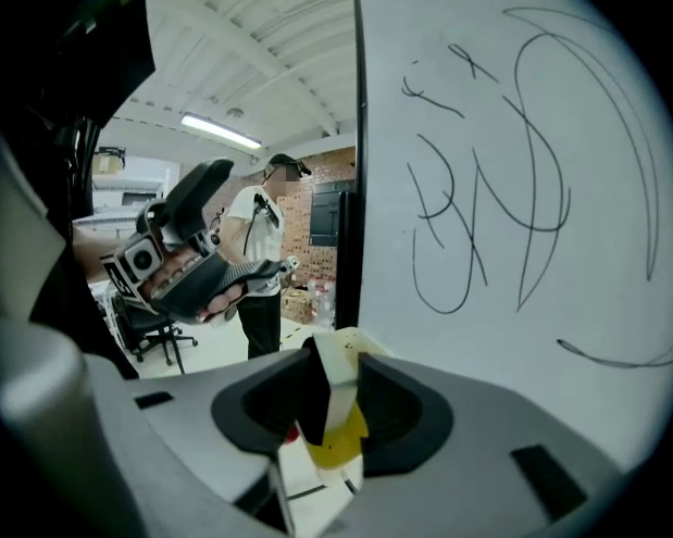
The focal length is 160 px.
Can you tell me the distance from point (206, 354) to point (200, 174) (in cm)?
194.2

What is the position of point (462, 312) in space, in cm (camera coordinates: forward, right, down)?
(9.4, 8.5, 3.0)

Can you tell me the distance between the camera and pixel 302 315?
2121 millimetres

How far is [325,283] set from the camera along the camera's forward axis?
7.589 feet

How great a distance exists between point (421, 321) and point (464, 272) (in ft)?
0.177

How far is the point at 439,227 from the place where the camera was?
0.105 metres

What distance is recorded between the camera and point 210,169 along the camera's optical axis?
95 mm

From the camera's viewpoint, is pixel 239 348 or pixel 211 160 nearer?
pixel 211 160

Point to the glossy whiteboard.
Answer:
(510,209)

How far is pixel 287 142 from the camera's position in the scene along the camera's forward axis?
2533 mm

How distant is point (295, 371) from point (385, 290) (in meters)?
0.110

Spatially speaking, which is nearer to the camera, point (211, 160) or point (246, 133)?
point (211, 160)

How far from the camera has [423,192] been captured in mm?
112

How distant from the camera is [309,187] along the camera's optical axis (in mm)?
2562

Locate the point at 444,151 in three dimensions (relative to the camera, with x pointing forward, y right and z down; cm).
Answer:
(9.0, 7.8, -8.4)

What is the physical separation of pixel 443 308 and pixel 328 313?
2.158 meters

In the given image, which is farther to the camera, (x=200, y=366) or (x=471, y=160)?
(x=200, y=366)

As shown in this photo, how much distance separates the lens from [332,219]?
5.662 ft
